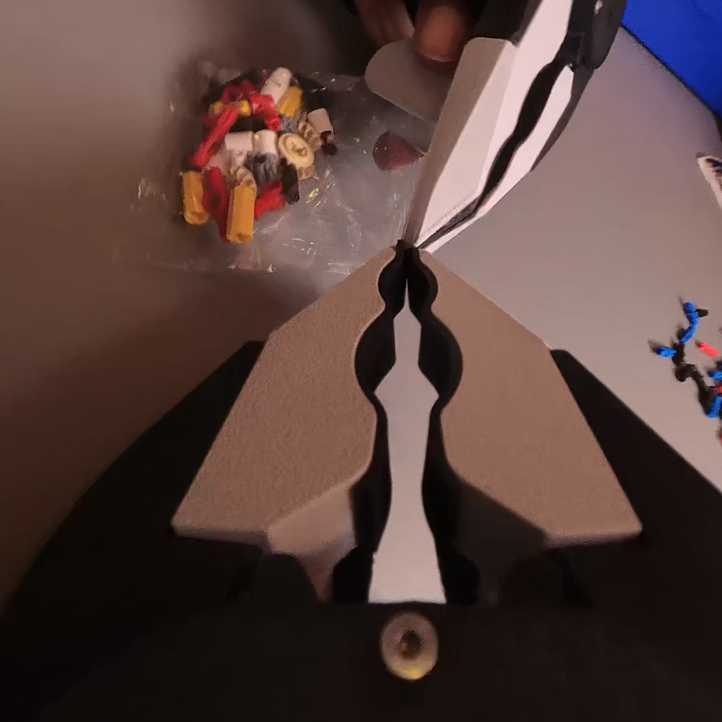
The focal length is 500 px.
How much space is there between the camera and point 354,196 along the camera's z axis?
0.184 metres

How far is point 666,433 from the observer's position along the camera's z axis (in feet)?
0.805

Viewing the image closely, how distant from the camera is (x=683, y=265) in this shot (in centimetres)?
31.1

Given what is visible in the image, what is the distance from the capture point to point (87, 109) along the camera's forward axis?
0.505 feet

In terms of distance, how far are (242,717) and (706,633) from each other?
0.048 meters

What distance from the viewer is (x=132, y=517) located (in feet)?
0.236

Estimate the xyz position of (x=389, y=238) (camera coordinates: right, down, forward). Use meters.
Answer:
(0.012, -0.050, 0.190)

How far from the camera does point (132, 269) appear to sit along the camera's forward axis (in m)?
0.148

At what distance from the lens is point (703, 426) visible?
264mm

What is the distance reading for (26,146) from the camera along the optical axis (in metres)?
0.143

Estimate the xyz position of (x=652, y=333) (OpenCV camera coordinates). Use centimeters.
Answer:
(16.8, -1.8, 26.7)

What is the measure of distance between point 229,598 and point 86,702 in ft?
0.049

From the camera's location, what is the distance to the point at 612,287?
10.31 inches

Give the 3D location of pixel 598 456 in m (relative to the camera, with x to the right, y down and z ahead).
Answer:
(0.036, 0.013, 0.073)
